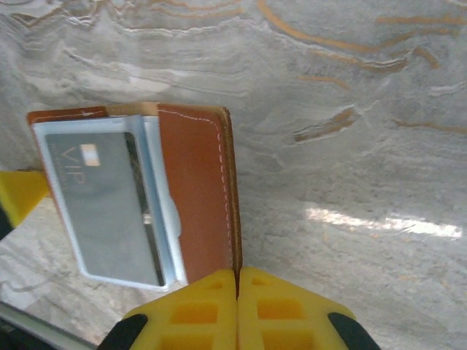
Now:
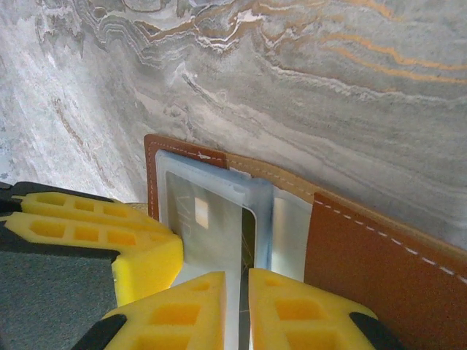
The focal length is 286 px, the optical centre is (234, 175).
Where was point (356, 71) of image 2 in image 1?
[171, 20]
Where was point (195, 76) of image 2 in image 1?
[74, 49]
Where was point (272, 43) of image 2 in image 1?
[120, 12]
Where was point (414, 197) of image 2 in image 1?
[219, 88]
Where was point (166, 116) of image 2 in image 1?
[58, 89]
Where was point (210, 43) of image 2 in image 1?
[79, 21]
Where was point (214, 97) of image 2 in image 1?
[92, 62]
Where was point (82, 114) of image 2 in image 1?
out of view
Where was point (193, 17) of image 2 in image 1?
[61, 3]
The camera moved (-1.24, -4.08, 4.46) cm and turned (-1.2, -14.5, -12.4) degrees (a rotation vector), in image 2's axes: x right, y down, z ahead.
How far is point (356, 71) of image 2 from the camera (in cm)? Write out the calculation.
In image 1: (171, 20)
Lens distortion: small
Without the rotation = (171, 20) rotated by (1.2, 14.5, 12.4) degrees = (279, 11)
Parallax in x = 279 - 356 = -77 px
Pixels from centre = 279 - 234 = 45 px
Depth = (focal length * move right - pixels from centre * move ahead) / parallax = (286 * (-1.24) - 45 * 4.46) / (-77) = (-354.64 - 200.7) / (-77) = -555.34 / (-77) = 7.2 cm
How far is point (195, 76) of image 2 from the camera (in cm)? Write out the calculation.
In image 1: (74, 49)
Lens distortion: small
Without the rotation = (74, 49) rotated by (1.2, 14.5, 12.4) degrees = (185, 32)
Parallax in y = 32 - 76 = -44 px
Pixels from centre = 32 - 175 = -143 px
Depth = (focal length * move down - pixels from centre * move ahead) / parallax = (286 * (-4.08) - (-143) * 4.46) / (-44) = (-1166.88 - (-637.78)) / (-44) = -529.1 / (-44) = 12.0 cm
